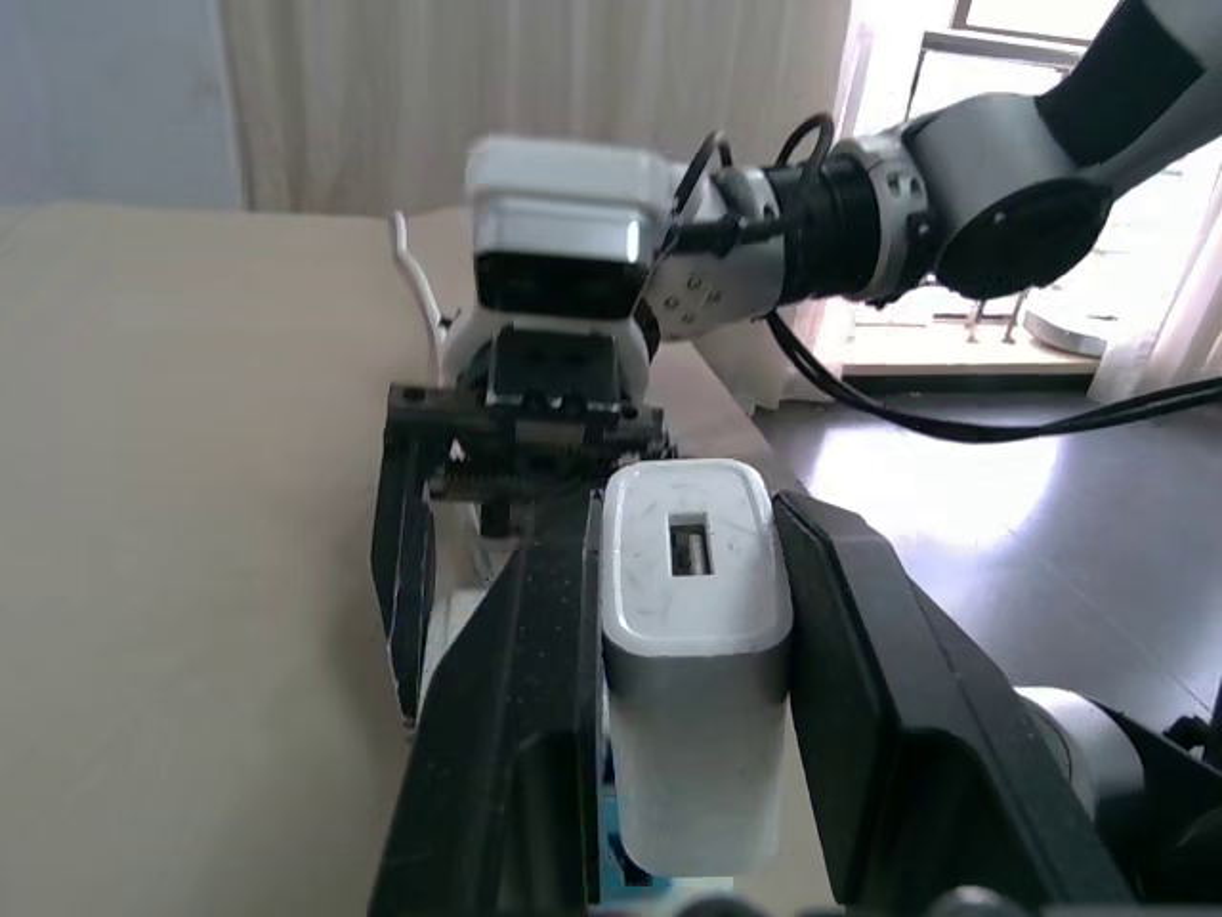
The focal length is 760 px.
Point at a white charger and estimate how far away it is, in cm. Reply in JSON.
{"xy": [692, 661], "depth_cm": 8.0}
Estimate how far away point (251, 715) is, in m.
0.190
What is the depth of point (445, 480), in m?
0.216
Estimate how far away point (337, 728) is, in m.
0.188
